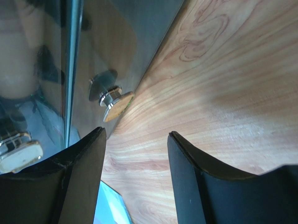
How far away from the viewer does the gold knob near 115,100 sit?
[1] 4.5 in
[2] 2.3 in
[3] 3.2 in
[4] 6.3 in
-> 4
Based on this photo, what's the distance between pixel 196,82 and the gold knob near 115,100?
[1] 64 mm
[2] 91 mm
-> 1
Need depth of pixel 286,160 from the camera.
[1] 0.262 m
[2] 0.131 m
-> 2
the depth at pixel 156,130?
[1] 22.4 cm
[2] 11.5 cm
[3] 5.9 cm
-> 1
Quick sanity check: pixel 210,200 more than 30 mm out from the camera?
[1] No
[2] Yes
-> 2
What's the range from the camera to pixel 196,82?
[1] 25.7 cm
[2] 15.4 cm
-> 2
